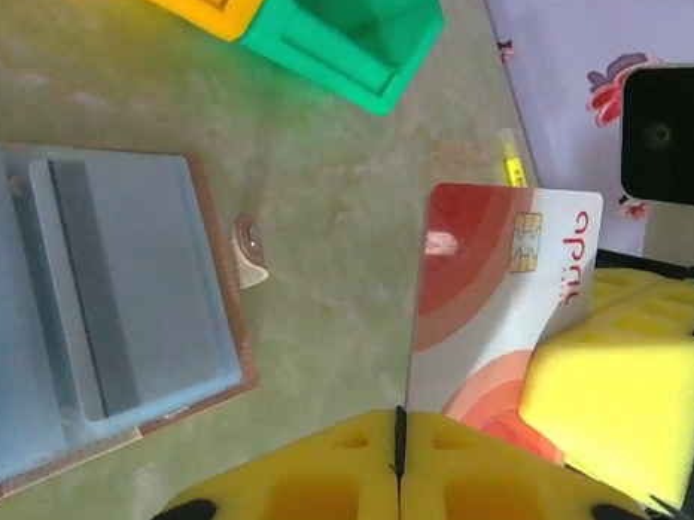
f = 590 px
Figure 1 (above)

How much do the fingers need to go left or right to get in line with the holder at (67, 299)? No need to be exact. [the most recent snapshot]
left by 11 centimeters
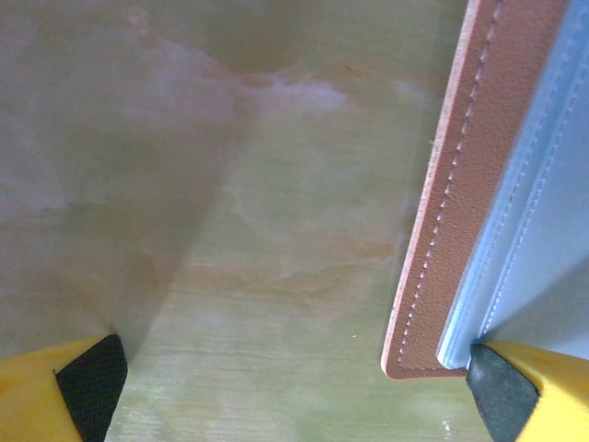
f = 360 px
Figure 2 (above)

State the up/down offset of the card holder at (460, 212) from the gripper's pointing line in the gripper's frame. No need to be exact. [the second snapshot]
up by 4 centimeters
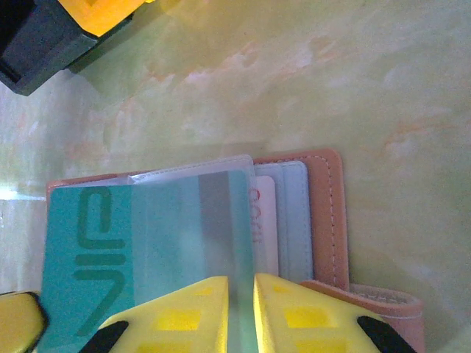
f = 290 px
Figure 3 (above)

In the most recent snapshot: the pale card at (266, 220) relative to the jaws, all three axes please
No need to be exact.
right by 1 centimeter; up by 2 centimeters; forward by 1 centimeter
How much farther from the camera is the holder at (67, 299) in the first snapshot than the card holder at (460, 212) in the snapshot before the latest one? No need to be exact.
11 centimeters
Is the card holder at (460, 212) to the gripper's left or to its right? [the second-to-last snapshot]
right
